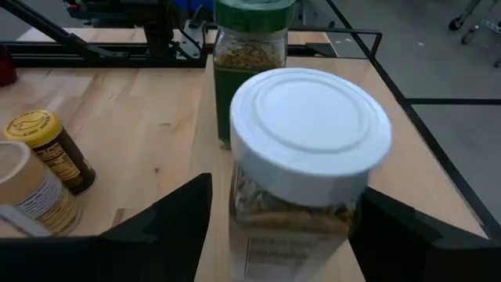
Suppose someone exchanges the positions of the white cap at pixel [311, 126] and the yellow-lidded jar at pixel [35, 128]; where would the white cap at pixel [311, 126] sit relative to the yellow-lidded jar in the photo, left or right?
(A) left
(B) right
A
If I tell someone standing where the camera is to look right of the white cap at pixel [311, 126] to find the yellow-lidded jar, is that correct advice?
(A) no
(B) yes
A
